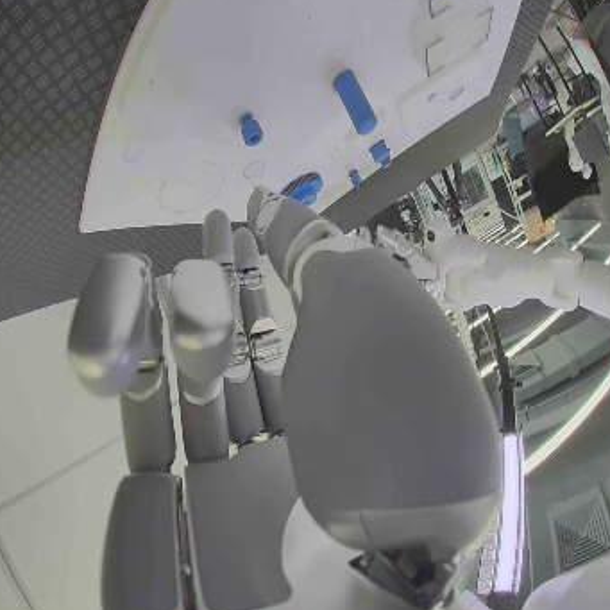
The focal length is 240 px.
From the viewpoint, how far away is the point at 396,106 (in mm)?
210

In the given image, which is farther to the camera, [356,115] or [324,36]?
[356,115]

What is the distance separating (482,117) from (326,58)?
426 mm

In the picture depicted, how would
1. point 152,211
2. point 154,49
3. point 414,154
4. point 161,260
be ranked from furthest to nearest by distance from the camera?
point 414,154 > point 161,260 > point 152,211 > point 154,49

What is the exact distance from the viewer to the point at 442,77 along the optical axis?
18.1 centimetres

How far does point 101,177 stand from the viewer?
0.390 feet

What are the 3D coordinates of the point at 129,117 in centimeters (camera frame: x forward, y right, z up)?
(9.8, -10.0, 8.3)

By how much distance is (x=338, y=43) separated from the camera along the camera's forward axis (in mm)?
120

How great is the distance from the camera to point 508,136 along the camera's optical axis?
126.0 centimetres

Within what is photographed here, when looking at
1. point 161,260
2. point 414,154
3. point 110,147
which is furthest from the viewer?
point 414,154

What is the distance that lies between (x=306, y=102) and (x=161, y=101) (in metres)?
0.109

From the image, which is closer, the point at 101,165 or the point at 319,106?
the point at 101,165

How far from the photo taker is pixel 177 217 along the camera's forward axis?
22.3 cm

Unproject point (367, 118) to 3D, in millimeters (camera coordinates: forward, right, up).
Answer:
(138, 42, 99)

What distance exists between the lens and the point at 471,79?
19.9 centimetres

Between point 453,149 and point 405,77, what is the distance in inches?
16.17

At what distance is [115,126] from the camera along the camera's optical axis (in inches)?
3.77

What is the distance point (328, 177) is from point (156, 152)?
0.772 feet

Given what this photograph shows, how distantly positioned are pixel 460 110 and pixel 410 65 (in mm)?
194

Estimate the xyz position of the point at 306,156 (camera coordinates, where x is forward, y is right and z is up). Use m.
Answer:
(0.241, 0.002, 0.129)

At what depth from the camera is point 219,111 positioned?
133 mm

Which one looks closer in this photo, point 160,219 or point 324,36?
point 324,36

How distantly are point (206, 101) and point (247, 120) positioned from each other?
3.2cm
